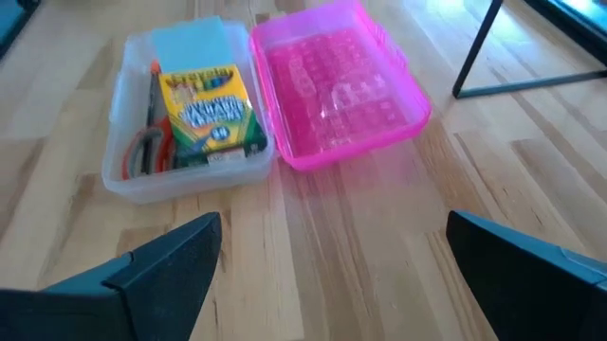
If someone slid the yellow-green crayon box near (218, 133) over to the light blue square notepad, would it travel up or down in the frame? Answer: up
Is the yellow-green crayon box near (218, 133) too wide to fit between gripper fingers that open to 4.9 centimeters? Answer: Yes.
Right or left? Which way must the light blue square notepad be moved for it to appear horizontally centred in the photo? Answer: right
